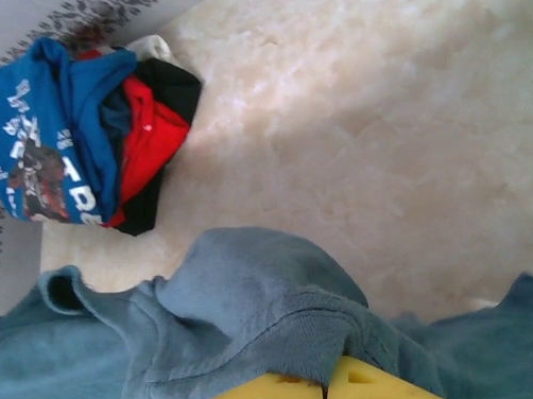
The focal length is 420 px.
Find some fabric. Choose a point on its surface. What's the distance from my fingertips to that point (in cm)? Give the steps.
Where the fingertips would meet: at (326, 378), depth ~ 9.3 cm
Fabric: at (49, 157), depth ~ 46.4 cm
Forward = object depth - fingertip depth = 46.4 - 9.3 = 37.1 cm
Right of the fingertips ~ -30.9 cm
Down from the fingertips ~ -10.7 cm
Total distance = sqrt(forward**2 + right**2 + down**2) = sqrt(37.1**2 + (-30.9)**2 + (-10.7)**2) = 49.5 cm
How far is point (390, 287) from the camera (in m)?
0.355
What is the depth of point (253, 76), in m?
0.480
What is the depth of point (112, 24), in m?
0.585
